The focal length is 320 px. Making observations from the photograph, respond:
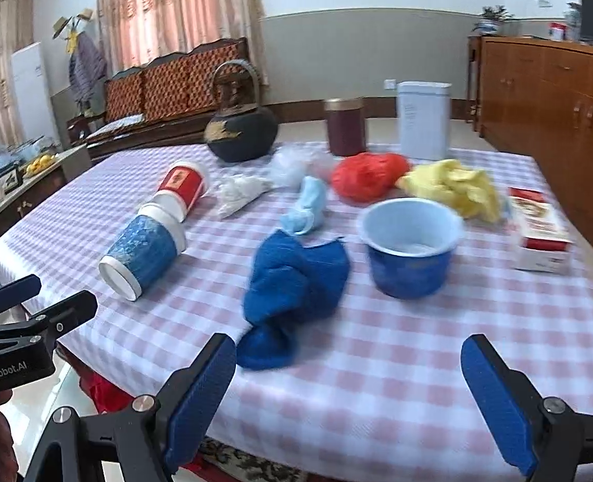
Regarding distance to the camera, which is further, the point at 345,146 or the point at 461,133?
the point at 461,133

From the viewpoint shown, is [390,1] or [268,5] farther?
[268,5]

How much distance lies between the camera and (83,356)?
294 millimetres

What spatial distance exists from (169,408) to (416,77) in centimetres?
279.5

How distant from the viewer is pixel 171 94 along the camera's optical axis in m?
2.48

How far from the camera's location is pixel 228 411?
0.633 ft

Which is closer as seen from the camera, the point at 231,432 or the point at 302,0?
the point at 231,432

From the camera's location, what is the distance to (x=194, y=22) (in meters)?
2.25

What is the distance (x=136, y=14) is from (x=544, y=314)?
11.591ft

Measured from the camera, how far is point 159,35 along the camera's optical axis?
2338 millimetres

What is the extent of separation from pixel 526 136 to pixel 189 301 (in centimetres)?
175.3

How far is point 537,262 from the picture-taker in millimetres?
223

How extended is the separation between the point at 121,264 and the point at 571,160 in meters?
1.48

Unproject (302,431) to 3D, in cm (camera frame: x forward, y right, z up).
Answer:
(17.0, 0.0, -11.5)

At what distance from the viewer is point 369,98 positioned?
2.46m

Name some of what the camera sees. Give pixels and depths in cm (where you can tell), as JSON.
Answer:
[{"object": "blue bowl", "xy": [409, 245]}, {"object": "blue rag", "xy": [295, 292], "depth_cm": 20.5}]

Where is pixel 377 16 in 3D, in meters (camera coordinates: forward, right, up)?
(2.041, 0.564, 1.805)

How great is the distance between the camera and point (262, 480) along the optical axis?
40.8 centimetres
